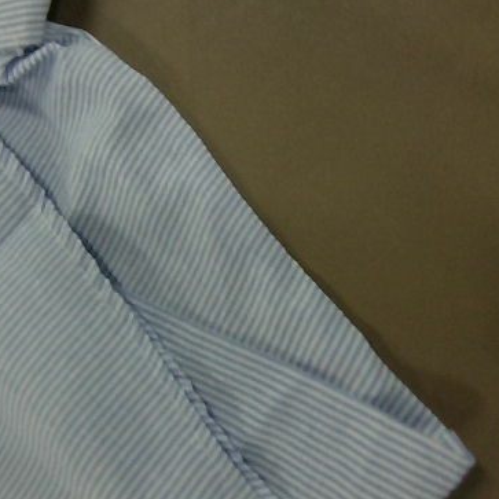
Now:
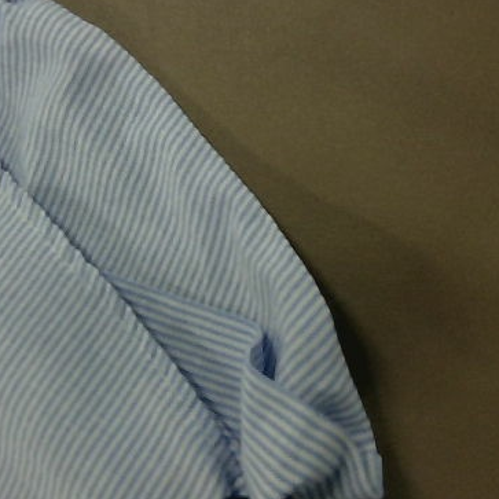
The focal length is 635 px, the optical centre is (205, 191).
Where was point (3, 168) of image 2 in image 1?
[47, 196]
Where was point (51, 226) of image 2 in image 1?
[85, 254]
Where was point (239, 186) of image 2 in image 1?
[267, 235]
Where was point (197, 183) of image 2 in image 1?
[223, 227]
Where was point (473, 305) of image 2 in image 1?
[458, 363]
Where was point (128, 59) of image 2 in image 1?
[169, 109]
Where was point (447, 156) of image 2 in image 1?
[448, 228]
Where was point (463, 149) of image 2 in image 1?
[463, 224]
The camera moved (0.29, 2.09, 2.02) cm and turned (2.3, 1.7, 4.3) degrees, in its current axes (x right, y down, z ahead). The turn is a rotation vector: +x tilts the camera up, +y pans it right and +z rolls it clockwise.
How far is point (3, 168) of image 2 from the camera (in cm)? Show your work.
In image 1: (47, 196)
Lens distortion: small
Corrected for the turn = (47, 196) rotated by (-2.3, -1.7, -4.3) degrees = (28, 234)
Parallax in y = 234 - 168 = 66 px
Pixels from centre = 234 - 191 = 43 px
Depth = (focal length × move down - pixels from centre × move ahead) / parallax = (635 × 2.09 - 43 × 2.02) / 66 = (1327.15 - 86.86) / 66 = 1240.29 / 66 = 18.8 cm
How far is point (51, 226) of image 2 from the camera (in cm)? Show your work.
In image 1: (85, 254)
Lens distortion: small
Corrected for the turn = (85, 254) rotated by (-2.3, -1.7, -4.3) degrees = (71, 290)
Parallax in y = 290 - 226 = 64 px
Pixels from centre = 290 - 191 = 99 px
Depth = (focal length × move down - pixels from centre × move ahead) / parallax = (635 × 2.09 - 99 × 2.02) / 64 = (1327.15 - 199.98) / 64 = 1127.17 / 64 = 17.6 cm
